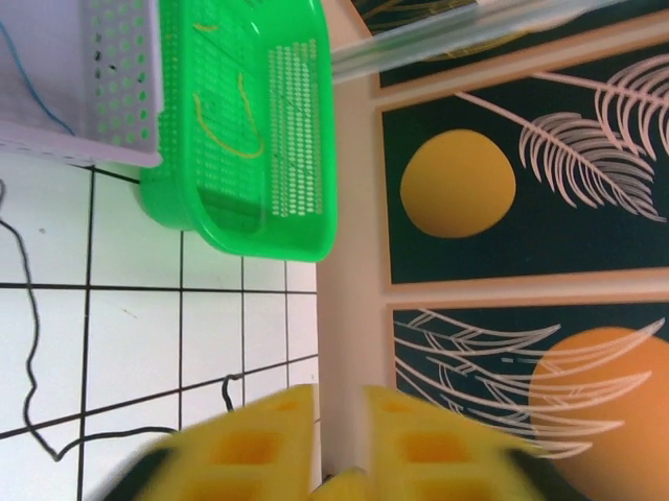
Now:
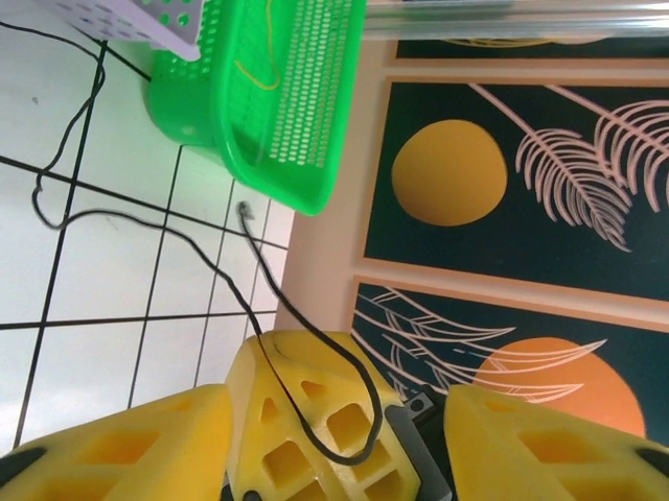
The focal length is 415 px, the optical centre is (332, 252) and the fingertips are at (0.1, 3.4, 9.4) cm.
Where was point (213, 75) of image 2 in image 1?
[179, 170]
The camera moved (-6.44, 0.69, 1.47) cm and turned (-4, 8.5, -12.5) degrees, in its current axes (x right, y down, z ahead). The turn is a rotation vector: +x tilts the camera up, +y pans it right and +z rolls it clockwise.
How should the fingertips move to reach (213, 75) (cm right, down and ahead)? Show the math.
Match in image 1: (179, 170)
Lens distortion: small
Corrected for the turn = (179, 170) rotated by (4, -8.5, 12.5) degrees = (128, 92)
Disparity in x = 128 - 213 = -85 px
Pixels from centre = 128 - 332 = -204 px
Depth = (focal length * move right - pixels from centre * move ahead) / disparity = (415 * (-6.44) - (-204) * 1.47) / (-85) = (-2672.6 - (-299.88)) / (-85) = -2372.72 / (-85) = 27.9 cm
Right of the camera = (x - centre x) * depth / focal length = (213 - 332) * 27.9 / 415 = -8.0 cm
Down from the camera = (y - centre y) * depth / focal length = (75 - 252) * 27.9 / 415 = -11.9 cm
From the fingertips = (right, down, depth) - fingertips = (-8.0, -11.9, 27.9) - (0.1, 3.4, 9.4) = (-8.1, -15.3, 18.5) cm
Between the fingers? no
